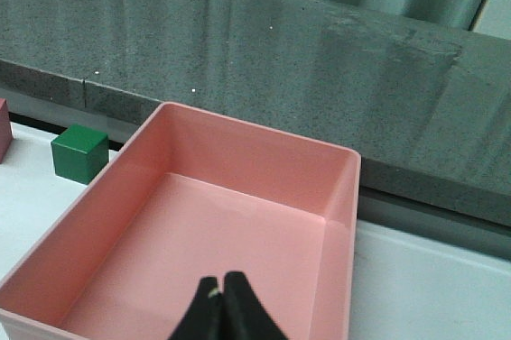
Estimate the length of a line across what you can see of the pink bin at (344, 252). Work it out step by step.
Actual size ≈ 25.2 cm
Edges: (35, 246), (352, 268)
Size in the image = sqrt((352 - 35)^2 + (268 - 246)^2) = 318 px
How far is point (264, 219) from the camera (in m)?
0.538
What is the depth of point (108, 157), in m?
0.595
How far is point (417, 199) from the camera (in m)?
0.523
